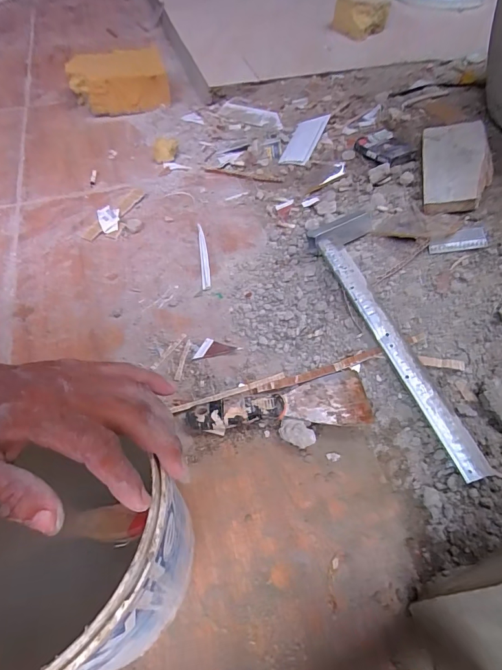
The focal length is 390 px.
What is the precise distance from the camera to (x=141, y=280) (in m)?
0.575

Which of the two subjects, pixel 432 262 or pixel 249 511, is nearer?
pixel 249 511

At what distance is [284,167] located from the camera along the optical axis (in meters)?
0.708

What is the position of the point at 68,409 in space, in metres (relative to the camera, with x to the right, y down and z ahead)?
(-0.098, 0.040, 0.208)

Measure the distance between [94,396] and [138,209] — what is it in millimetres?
510

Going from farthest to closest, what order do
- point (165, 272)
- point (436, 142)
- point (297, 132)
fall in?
point (297, 132) > point (436, 142) > point (165, 272)

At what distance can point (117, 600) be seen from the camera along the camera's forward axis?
196 millimetres

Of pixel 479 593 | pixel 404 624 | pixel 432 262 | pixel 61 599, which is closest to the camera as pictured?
pixel 479 593

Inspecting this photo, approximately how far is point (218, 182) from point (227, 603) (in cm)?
63.2

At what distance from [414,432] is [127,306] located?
0.402 meters

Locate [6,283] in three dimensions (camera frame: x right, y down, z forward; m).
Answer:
(-0.355, -0.075, 0.563)

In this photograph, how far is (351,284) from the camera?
491 mm

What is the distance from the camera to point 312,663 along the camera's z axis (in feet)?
1.064

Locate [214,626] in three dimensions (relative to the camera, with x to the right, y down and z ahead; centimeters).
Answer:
(-3.2, 25.5, 34.0)

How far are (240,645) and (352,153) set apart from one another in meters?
0.728

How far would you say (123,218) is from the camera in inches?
25.14

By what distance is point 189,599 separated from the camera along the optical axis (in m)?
0.351

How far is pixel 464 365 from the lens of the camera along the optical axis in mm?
452

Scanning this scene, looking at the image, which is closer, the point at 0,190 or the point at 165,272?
the point at 165,272

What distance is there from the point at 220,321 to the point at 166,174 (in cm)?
36.1

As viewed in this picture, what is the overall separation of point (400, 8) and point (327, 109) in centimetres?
41.1

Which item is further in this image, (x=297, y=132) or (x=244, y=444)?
(x=297, y=132)

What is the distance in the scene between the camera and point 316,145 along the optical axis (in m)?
0.718
